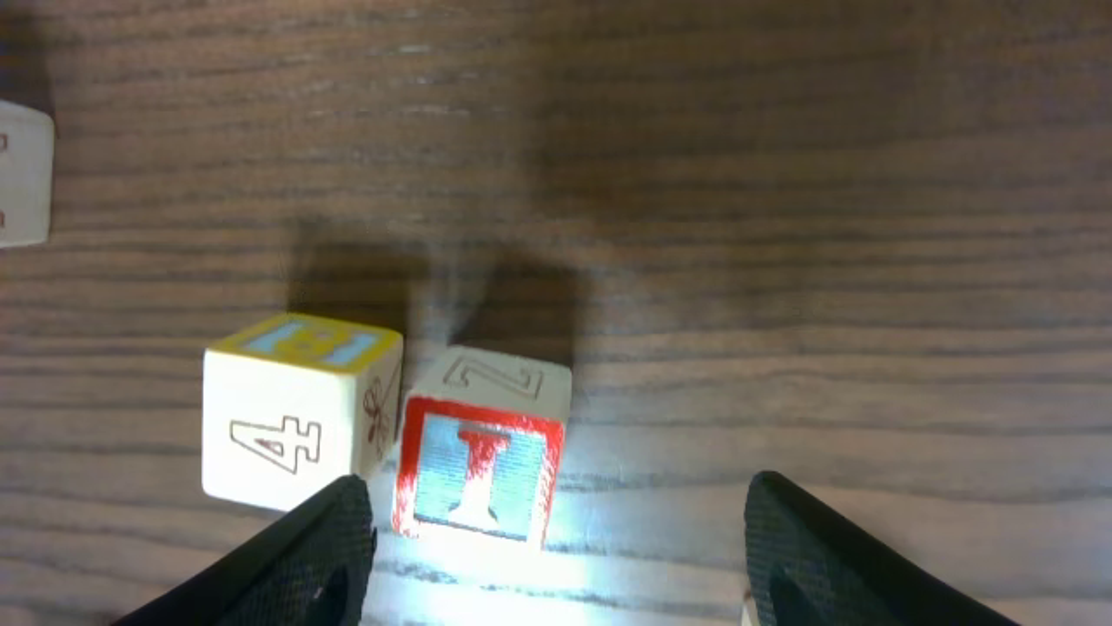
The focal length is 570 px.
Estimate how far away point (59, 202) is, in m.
0.132
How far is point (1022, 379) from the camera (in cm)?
12.5
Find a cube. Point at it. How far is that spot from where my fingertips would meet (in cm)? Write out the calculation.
Where the fingertips would meet: at (549, 517), depth ≈ 9.5 cm
Cube: at (489, 402), depth ≈ 10.4 cm
Forward = object depth - fingertip depth = 10.4 - 9.5 = 0.9 cm
Right of the fingertips ≈ -1.1 cm
Down from the fingertips ≈ -1.8 cm
Distance = √(forward² + right² + down²) = √(0.9² + (-1.1)² + (-1.8)²) = 2.3 cm
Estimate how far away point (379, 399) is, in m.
0.120
